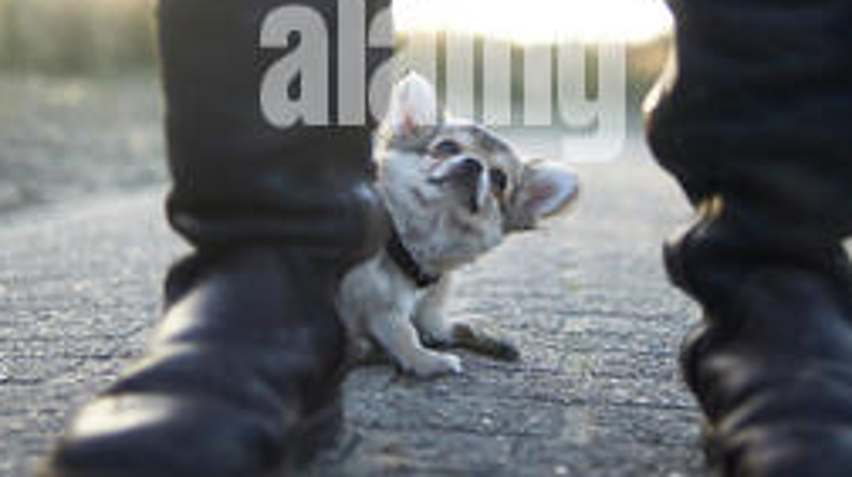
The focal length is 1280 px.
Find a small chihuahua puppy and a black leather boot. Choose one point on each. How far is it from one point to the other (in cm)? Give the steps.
Small chihuahua puppy: pixel (441, 231), depth ≈ 96.8 cm
Black leather boot: pixel (786, 113), depth ≈ 61.4 cm
Offset in the image plane ≈ 18.9 cm
Depth offset = 96.8 - 61.4 = 35.4 cm
Total distance = √(offset in the image plane² + depth offset²) = √(18.9² + 35.4²) = 40.1 cm
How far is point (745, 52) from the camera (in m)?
0.616
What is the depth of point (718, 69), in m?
0.623
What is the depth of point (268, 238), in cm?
63.7
